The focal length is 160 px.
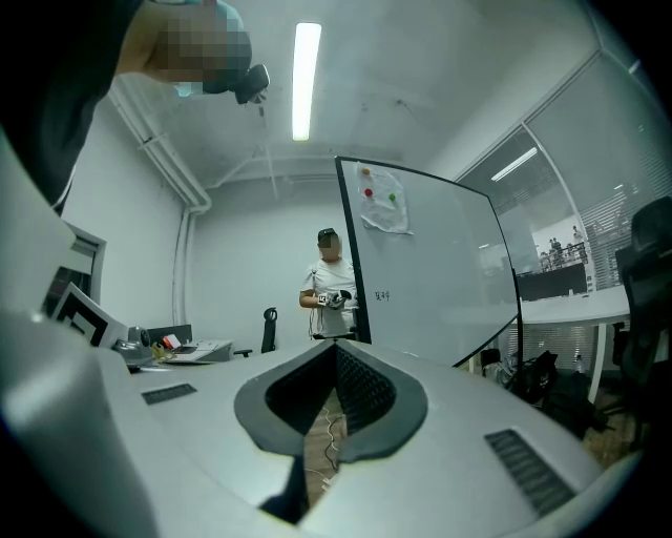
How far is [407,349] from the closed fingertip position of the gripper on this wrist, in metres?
0.47

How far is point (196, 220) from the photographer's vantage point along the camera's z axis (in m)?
2.06

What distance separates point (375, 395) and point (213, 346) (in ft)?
7.43

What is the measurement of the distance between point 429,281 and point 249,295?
7.248 ft

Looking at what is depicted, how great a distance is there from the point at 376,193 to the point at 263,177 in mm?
2737

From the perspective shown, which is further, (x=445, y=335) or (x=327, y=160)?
(x=327, y=160)

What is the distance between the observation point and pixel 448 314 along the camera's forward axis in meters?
0.53

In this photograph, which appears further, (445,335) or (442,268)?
(442,268)

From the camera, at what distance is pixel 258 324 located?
1.99m

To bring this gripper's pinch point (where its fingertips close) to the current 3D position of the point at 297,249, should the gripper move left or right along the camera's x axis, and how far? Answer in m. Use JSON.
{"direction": "left", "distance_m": 0.600}

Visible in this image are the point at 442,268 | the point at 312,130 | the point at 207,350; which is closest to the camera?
the point at 442,268

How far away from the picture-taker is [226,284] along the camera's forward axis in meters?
2.00

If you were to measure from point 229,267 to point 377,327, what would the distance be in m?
2.35

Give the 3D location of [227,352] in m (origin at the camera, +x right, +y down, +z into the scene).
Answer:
(-1.476, 1.140, 1.734)

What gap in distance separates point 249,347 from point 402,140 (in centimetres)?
417.2

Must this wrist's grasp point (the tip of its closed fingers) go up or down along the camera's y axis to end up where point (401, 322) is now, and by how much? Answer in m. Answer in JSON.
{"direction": "down", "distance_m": 0.120}

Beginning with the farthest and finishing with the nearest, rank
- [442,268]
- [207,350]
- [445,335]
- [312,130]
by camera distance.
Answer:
[312,130] > [207,350] > [442,268] > [445,335]

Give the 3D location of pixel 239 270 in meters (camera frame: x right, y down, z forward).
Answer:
(-1.409, 0.042, 2.091)

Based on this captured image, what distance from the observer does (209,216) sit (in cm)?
213.5

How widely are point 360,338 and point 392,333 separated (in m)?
0.11

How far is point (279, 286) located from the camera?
7.172 ft

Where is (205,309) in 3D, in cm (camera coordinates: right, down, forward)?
(-187.1, 59.3, 183.4)

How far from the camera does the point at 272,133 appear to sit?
185.9cm

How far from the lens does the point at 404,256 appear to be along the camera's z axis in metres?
0.53

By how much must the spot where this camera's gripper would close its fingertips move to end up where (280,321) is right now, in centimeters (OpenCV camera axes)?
(-77.6, 68.8, 197.1)

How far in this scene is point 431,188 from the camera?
66.7 centimetres

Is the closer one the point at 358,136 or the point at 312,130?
the point at 312,130
